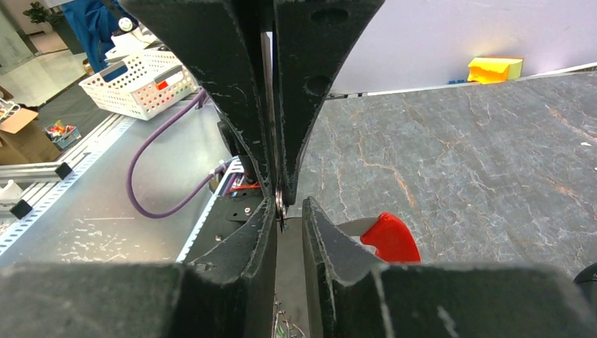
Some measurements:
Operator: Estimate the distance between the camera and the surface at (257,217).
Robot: About 11.5 cm from the camera.
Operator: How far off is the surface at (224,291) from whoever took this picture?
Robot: I'd estimate 4.3 cm.
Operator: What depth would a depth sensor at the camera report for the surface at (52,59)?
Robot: 488.2 cm or so.
